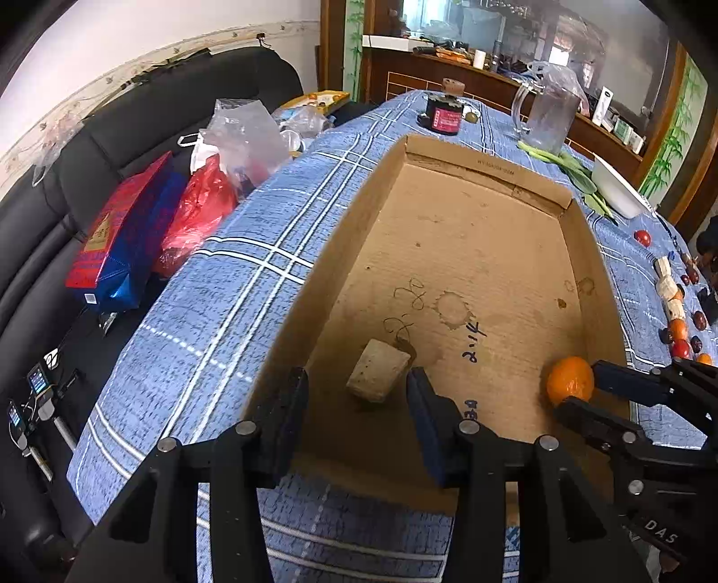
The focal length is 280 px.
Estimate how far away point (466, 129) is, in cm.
37.7
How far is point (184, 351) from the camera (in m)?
0.133
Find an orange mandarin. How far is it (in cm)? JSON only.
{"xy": [570, 380], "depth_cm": 12.1}
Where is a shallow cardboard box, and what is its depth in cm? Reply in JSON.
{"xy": [484, 166], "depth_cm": 24.6}
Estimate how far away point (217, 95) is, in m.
0.692
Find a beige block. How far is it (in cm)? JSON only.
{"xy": [379, 377], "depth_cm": 12.1}
